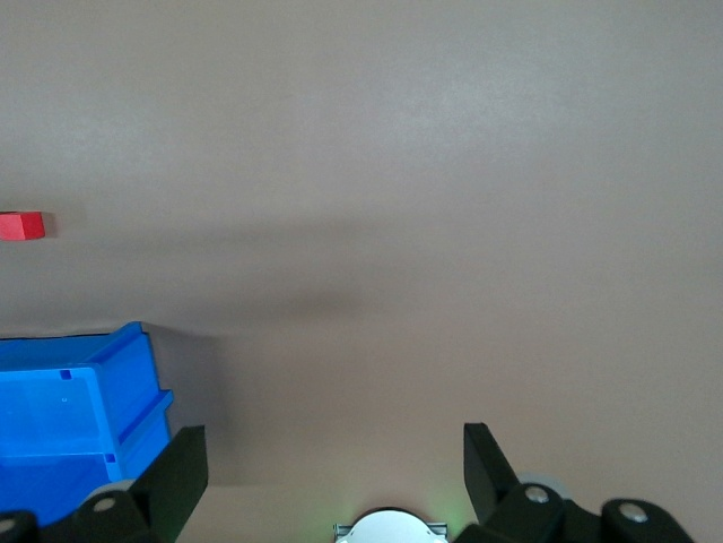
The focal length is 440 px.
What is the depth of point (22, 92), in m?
0.571
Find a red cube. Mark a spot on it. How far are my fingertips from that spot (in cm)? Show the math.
Where the fingertips would meet: pixel (335, 432), depth ~ 16.4 cm
Red cube: pixel (18, 225), depth ~ 57.9 cm
Forward = object depth - fingertip depth = 57.9 - 16.4 = 41.5 cm
Right of the fingertips ~ -45.2 cm
Down from the fingertips ~ -12.3 cm
Distance = sqrt(forward**2 + right**2 + down**2) = sqrt(41.5**2 + (-45.2)**2 + (-12.3)**2) = 62.6 cm
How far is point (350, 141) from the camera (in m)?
0.560
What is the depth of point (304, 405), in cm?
67.1
